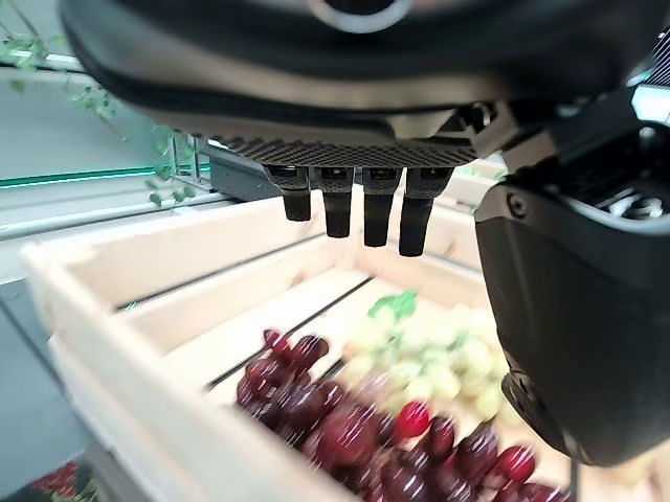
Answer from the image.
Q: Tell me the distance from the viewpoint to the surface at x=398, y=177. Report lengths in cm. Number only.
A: 11.9
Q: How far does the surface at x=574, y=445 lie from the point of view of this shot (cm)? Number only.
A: 7.9
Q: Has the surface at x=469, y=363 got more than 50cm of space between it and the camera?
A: No
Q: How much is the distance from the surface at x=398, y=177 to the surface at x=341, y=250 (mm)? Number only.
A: 371
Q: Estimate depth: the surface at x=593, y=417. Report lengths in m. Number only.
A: 0.070
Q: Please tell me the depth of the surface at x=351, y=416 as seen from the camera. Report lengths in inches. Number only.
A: 7.5
